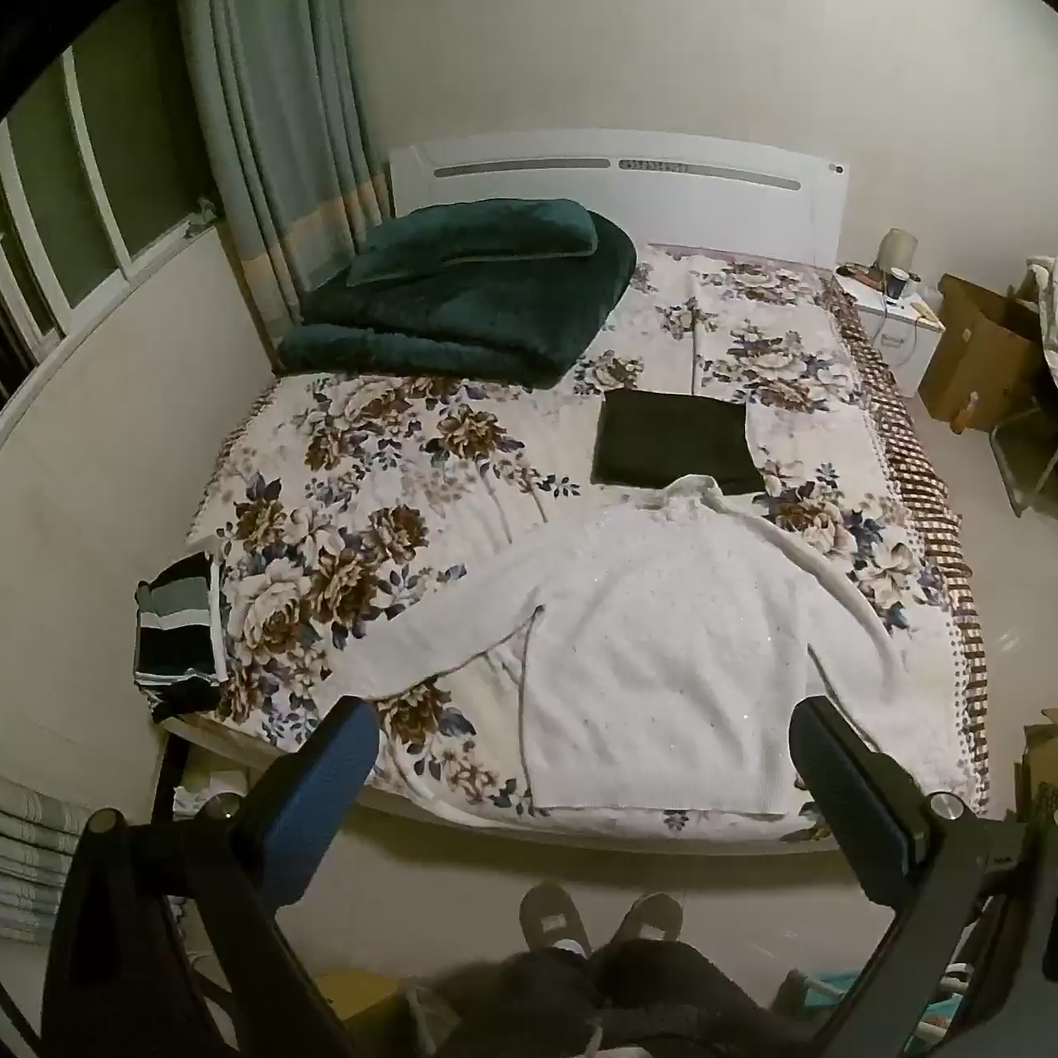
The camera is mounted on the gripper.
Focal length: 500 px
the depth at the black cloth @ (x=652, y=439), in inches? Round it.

I'd estimate 37 inches.

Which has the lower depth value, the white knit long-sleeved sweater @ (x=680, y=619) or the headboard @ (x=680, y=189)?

Going with the white knit long-sleeved sweater.

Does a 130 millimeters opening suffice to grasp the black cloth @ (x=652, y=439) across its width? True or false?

False

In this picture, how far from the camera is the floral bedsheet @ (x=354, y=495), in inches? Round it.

I'd estimate 36 inches.

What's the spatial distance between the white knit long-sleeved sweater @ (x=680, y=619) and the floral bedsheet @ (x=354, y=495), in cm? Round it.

About 65 centimeters.

